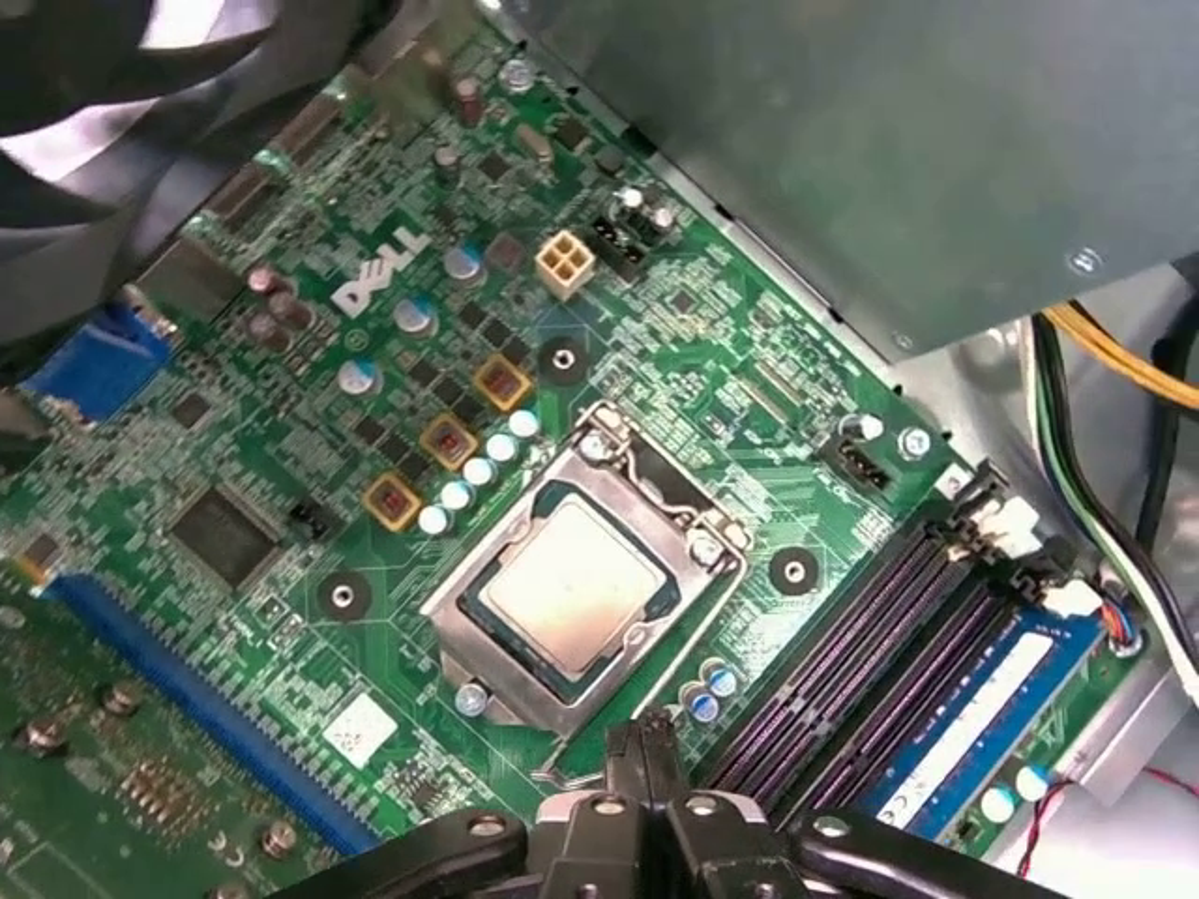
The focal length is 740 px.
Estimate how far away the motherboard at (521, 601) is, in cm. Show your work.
Actual size ≈ 16.6 cm
Opposite edges: (308, 826), (803, 307)
Size in pixels = √((803 − 308)² + (826 − 307)²) = 717 px
Depth = focal length × actual size ÷ size in pixels = 740 × 16.6 ÷ 717 = 17.1 cm
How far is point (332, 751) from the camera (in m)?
0.171
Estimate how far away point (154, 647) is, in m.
0.165
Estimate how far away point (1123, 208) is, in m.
0.107
